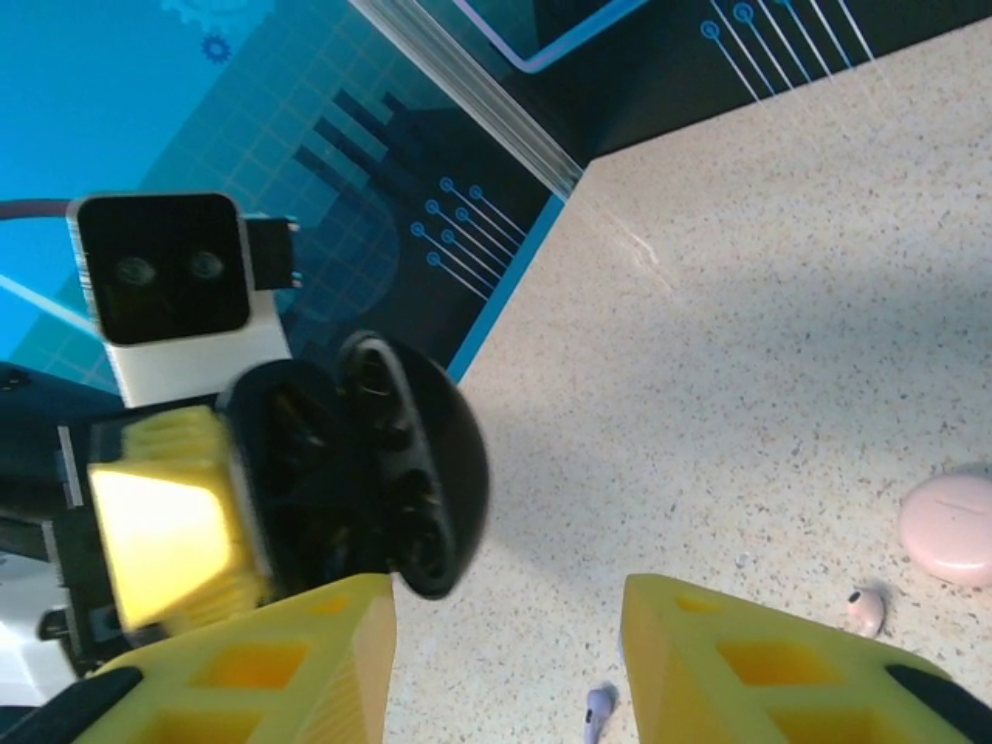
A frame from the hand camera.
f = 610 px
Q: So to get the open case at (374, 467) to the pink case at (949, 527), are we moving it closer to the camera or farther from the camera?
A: farther
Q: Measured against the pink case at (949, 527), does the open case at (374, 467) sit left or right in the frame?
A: left
